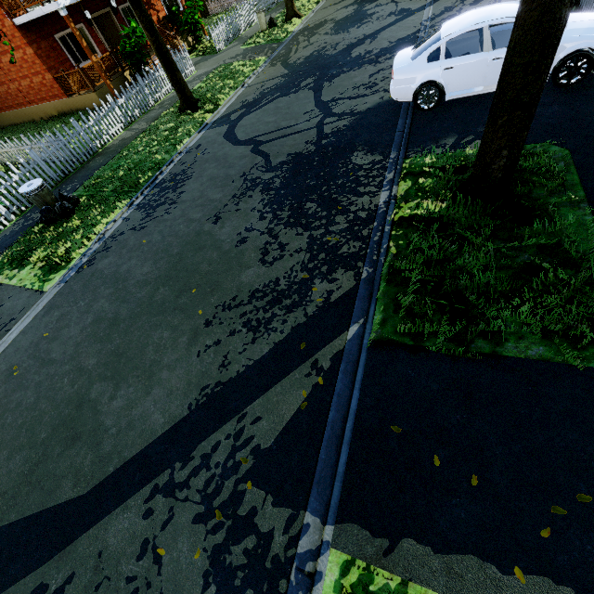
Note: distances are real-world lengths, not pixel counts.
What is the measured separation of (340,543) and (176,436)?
2309mm

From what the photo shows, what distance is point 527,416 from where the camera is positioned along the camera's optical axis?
120 inches

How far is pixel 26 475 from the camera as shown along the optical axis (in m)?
4.07

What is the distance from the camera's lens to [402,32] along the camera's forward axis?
38.6 feet

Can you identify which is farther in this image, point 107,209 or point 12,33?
point 12,33

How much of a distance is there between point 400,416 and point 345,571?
1522mm

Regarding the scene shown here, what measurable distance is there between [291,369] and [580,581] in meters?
3.12

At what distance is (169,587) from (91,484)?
164cm

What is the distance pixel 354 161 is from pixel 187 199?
429 centimetres

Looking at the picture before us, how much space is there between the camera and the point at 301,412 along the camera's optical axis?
12.2ft

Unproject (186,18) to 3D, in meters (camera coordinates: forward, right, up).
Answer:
(17.38, -6.49, 16.32)

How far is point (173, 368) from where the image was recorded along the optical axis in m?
4.56

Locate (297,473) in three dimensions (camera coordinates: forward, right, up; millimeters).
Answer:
(3316, 5, -1974)

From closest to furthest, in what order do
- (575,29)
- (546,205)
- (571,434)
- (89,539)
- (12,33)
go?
(571,434) < (89,539) < (546,205) < (575,29) < (12,33)

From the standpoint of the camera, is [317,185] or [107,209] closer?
[317,185]

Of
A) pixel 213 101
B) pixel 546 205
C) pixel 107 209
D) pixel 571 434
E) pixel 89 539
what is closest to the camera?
pixel 571 434

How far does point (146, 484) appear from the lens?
3.62 m

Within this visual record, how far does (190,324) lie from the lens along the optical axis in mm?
5031

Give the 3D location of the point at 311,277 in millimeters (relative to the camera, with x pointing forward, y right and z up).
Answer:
(5035, 244, 338)

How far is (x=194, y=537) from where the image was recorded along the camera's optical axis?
10.4 feet

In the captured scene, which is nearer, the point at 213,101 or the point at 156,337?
the point at 156,337

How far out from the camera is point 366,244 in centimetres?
523

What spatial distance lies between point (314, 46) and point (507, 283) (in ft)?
49.2
